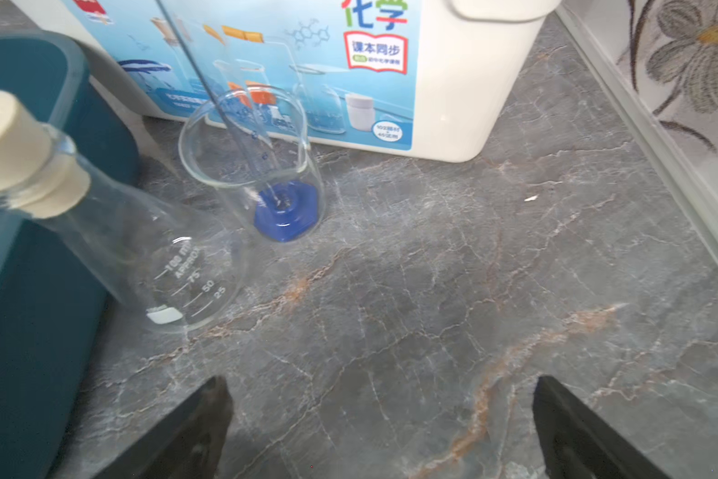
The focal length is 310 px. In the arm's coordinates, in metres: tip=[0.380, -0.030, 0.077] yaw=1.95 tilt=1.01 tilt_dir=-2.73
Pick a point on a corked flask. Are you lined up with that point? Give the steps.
Corked flask: pixel (123, 246)
Where the gripper would land if it went straight down: (385, 404)
Error right in the image ≈ -0.102 m
Error up in the image ≈ 0.048 m
Image right, in the arm's axes = (cos(yaw), sin(yaw)) = (cos(1.95), sin(1.95)) = (-0.370, 0.929)
Image up, in the arm's axes = (-sin(yaw), cos(yaw)) = (-0.929, -0.370)
Move = error right × image right + error up × image up = -0.102 × (-0.370, 0.929) + 0.048 × (-0.929, -0.370) = (-0.007, -0.113) m
New position = tip + move = (0.380, -0.030) + (-0.007, -0.113) = (0.373, -0.143) m
Distance to move = √((-0.007)² + (-0.113)²) = 0.113 m
Lined up (within 0.02 m)? 0.113 ≥ 0.02, so no
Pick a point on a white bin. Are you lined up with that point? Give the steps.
White bin: pixel (455, 71)
Where the gripper would land if it went straight down: (385, 404)
Error right in the image ≈ 0.036 m
Error up in the image ≈ 0.129 m
Image right, in the arm's axes = (cos(yaw), sin(yaw)) = (cos(1.95), sin(1.95)) = (-0.370, 0.929)
Image up, in the arm's axes = (-sin(yaw), cos(yaw)) = (-0.929, -0.370)
Move = error right × image right + error up × image up = 0.036 × (-0.370, 0.929) + 0.129 × (-0.929, -0.370) = (-0.133, -0.014) m
New position = tip + move = (0.380, -0.030) + (-0.133, -0.014) = (0.247, -0.044) m
Distance to move = √((-0.133)² + (-0.014)²) = 0.134 m
Lined up (within 0.02 m)? 0.134 ≥ 0.02, so no
